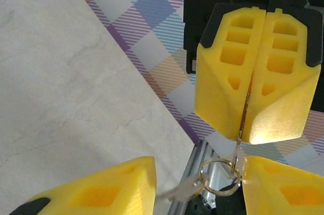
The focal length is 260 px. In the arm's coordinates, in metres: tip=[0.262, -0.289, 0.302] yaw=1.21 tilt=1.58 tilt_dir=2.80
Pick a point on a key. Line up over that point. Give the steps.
Key: at (241, 127)
Spot straight below the gripper: (199, 169)
Gap right in the image ≈ -0.001 m
Gap up in the image ≈ 0.006 m
Image right, in the arm's axes = (cos(yaw), sin(yaw)) = (cos(1.21), sin(1.21)) = (0.353, 0.936)
Image up, in the arm's axes = (-sin(yaw), cos(yaw)) = (-0.936, 0.353)
Move = gap right * image right + gap up * image up = -0.001 * (0.353, 0.936) + 0.006 * (-0.936, 0.353) = (-0.006, 0.001) m
Target = tip + move = (0.262, -0.289) + (-0.006, 0.001) = (0.256, -0.288) m
Length of the move = sqrt((-0.006)^2 + 0.001^2) = 0.006 m
Lined up already (within 0.02 m)? 0.006 < 0.02, so yes
